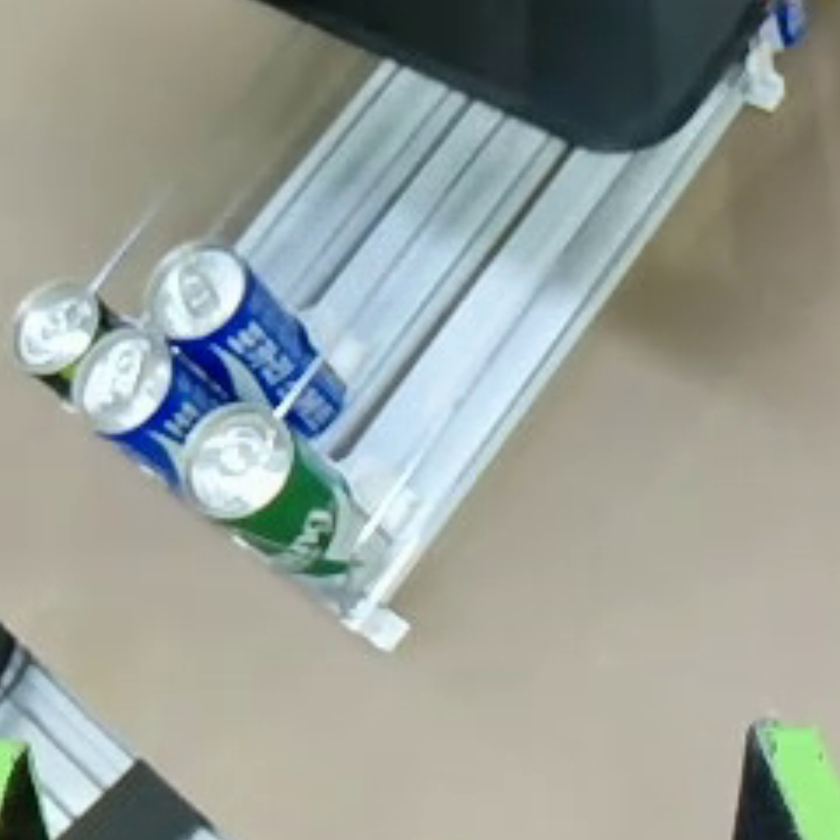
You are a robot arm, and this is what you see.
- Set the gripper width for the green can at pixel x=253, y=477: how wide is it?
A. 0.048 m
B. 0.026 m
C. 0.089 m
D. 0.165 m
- A. 0.048 m
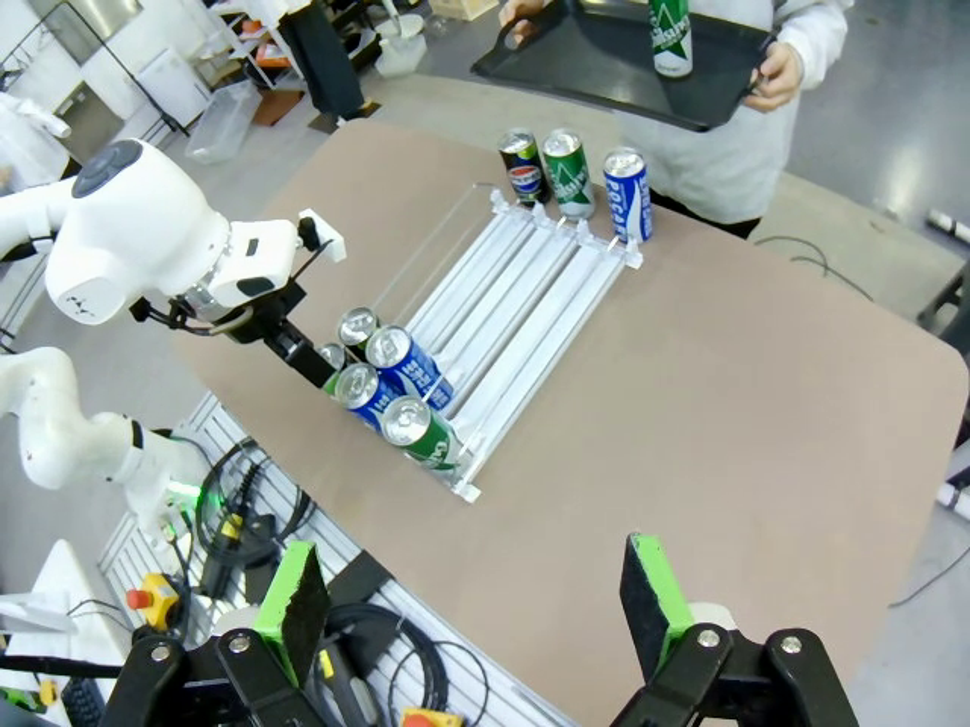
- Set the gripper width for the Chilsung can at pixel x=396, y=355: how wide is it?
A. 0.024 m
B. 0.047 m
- B. 0.047 m
